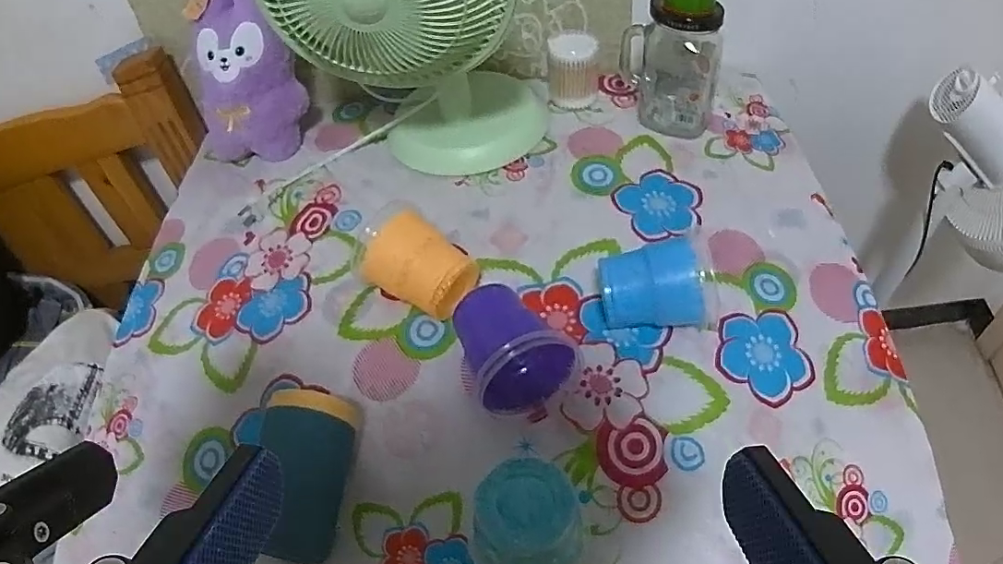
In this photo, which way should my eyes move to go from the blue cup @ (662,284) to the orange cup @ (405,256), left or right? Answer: left
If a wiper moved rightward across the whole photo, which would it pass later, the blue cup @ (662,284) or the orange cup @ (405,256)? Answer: the blue cup
